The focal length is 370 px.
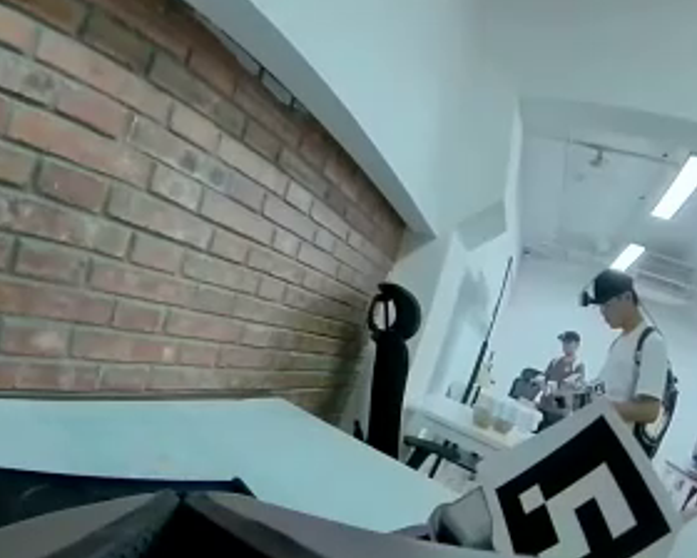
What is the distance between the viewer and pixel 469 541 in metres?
0.146

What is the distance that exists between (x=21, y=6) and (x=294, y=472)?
0.798 metres

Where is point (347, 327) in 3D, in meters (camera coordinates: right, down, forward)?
(-0.001, 0.169, 1.365)

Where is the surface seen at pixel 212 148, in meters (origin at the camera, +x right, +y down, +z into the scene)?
(-0.232, -0.246, 0.648)

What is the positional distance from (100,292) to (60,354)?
0.120 m

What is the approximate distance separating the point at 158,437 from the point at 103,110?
503 millimetres

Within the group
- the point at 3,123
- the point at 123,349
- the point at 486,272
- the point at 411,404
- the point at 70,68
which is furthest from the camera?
the point at 486,272

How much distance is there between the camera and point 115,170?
1.567 ft

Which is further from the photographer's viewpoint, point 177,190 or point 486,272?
point 486,272

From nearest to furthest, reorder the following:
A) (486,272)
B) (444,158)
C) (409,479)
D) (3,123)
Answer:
(3,123), (409,479), (444,158), (486,272)

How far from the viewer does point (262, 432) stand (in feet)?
2.275

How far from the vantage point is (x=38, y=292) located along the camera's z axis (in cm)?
39.4

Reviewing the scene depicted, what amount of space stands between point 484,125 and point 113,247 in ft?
4.987

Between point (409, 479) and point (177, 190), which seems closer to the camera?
point (177, 190)

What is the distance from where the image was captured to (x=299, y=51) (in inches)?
24.05

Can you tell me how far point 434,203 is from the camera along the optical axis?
4.777 feet

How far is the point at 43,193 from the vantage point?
38.0 cm

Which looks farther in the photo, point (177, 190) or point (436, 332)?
point (436, 332)

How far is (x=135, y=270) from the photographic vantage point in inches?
21.44

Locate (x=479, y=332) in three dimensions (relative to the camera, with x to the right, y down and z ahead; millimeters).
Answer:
(1135, 440, 3456)

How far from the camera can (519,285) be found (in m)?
5.927

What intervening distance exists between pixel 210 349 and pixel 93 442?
38.5 cm

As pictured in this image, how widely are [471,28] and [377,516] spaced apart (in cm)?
185.0
